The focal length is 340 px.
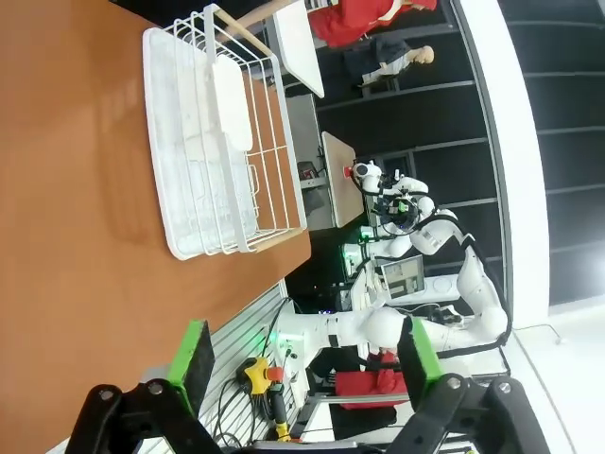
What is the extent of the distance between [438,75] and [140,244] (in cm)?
515.4

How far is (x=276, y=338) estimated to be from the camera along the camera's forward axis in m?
1.027

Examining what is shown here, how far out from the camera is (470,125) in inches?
173.74

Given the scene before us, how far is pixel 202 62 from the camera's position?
2.193 feet

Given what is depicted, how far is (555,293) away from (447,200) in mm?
2287

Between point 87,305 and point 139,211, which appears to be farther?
point 139,211

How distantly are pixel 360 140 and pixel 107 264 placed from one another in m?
4.956

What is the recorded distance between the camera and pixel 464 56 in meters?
4.276

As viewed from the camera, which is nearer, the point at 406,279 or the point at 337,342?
the point at 337,342

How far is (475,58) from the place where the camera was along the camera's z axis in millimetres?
4062

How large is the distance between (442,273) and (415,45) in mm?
3507

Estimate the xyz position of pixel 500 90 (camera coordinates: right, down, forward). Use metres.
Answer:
(2.773, -1.979, 3.927)

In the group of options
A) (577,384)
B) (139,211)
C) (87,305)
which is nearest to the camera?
(87,305)

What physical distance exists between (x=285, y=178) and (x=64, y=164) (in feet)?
2.552

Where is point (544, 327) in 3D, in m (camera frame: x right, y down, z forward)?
(3.432, 1.349, 3.861)

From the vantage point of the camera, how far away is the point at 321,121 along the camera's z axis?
5145 mm

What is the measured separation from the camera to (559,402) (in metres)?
2.506

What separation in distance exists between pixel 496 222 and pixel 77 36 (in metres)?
5.207

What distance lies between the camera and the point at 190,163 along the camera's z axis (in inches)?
23.72

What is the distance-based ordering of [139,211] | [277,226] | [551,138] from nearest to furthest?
1. [139,211]
2. [277,226]
3. [551,138]

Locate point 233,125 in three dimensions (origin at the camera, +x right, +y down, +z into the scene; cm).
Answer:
(-10.3, -16.4, 50.1)

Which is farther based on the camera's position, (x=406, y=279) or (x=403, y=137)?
(x=403, y=137)

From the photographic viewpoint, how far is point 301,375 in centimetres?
116.1
